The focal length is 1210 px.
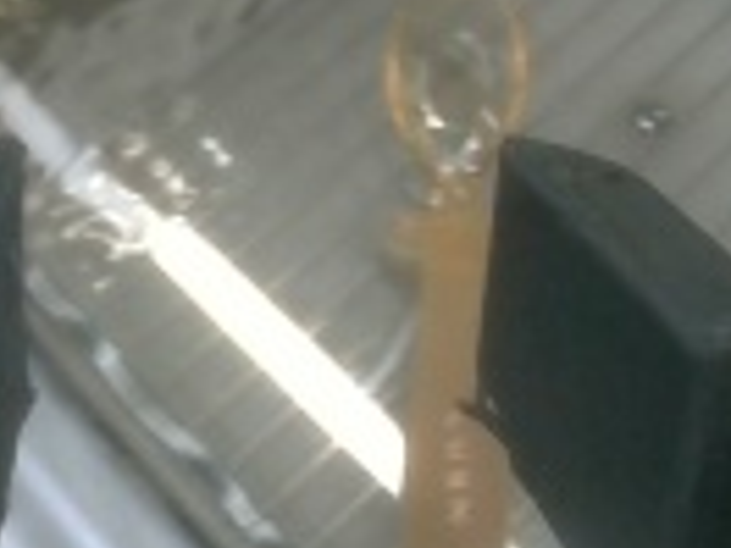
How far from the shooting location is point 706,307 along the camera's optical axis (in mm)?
79

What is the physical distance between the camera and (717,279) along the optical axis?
0.273 ft

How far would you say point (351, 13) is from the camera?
0.883ft

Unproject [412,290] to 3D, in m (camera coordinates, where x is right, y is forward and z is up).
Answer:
(0.008, 0.243, -0.003)

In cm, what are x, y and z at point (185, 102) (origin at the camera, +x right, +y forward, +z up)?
(-3.9, 25.6, 3.7)

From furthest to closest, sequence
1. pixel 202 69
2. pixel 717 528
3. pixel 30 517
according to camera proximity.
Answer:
pixel 202 69 > pixel 30 517 > pixel 717 528

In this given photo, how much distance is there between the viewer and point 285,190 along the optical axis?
0.820 feet

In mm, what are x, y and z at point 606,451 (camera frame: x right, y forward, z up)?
(16, 87, -12)

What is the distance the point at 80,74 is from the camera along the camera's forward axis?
23.4cm

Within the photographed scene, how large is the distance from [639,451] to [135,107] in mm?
189

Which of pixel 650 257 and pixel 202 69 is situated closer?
pixel 650 257

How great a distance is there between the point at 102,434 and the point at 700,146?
0.442 feet

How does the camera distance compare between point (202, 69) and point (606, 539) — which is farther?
point (202, 69)

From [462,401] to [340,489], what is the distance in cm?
2.7

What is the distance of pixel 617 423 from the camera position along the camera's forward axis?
8.6 centimetres

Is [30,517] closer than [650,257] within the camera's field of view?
No

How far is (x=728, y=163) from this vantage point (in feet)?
0.854

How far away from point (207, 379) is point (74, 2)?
7.7 cm

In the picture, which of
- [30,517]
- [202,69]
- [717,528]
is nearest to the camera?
[717,528]

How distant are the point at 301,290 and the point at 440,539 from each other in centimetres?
5.3

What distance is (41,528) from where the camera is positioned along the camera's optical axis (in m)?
0.221

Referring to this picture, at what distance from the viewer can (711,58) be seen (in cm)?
27.0
